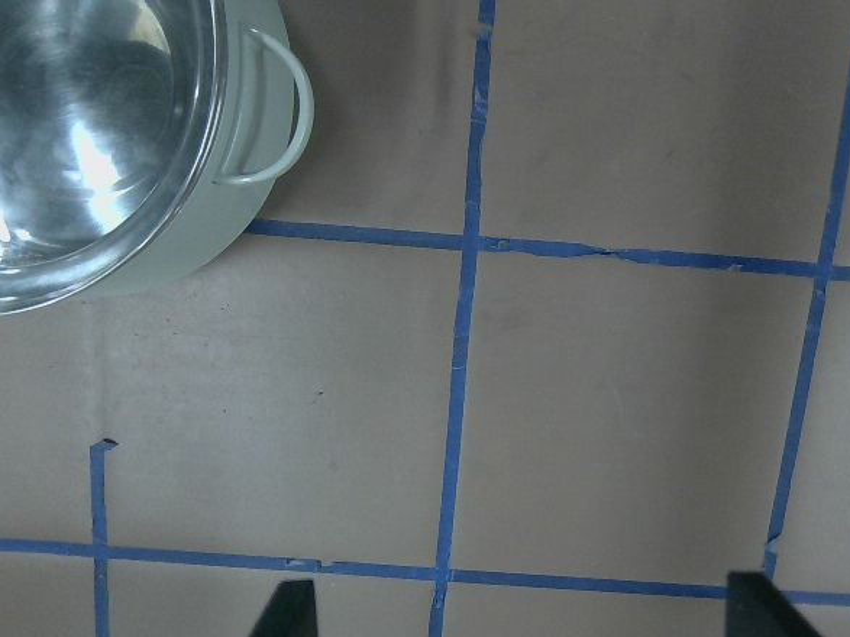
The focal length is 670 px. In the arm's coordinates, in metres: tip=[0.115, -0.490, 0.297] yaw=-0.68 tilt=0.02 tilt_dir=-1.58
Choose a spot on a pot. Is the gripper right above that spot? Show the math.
Pot: at (146, 109)
Spot straight below the gripper: (478, 376)
Offset right in the picture ≈ -0.186 m
Offset up in the picture ≈ 0.167 m
Picture right, in the arm's axes = (cos(yaw), sin(yaw)) = (cos(-0.68), sin(-0.68)) = (0.778, -0.629)
Picture up, in the arm's axes = (-sin(yaw), cos(yaw)) = (0.629, 0.778)
Move = offset right * picture right + offset up * picture up = -0.186 * (0.778, -0.629) + 0.167 * (0.629, 0.778) = (-0.040, 0.247) m
Goal = tip + move = (0.115, -0.490) + (-0.040, 0.247) = (0.075, -0.243) m
Distance to move = sqrt((-0.040)^2 + 0.247^2) = 0.250 m
Lined up (within 0.02 m)? 0.250 >= 0.02, so no
